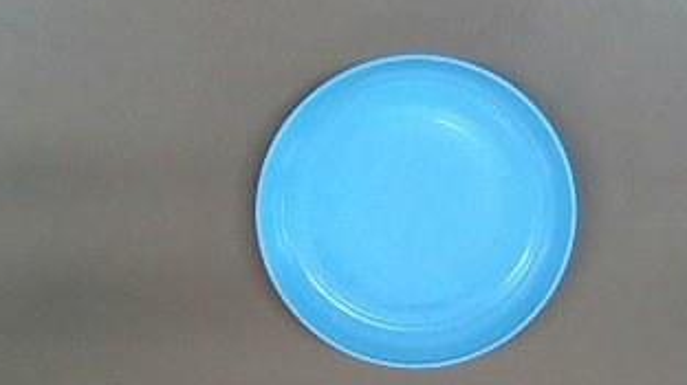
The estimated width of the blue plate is 19.7 cm.
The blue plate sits 54.6 cm from the camera.
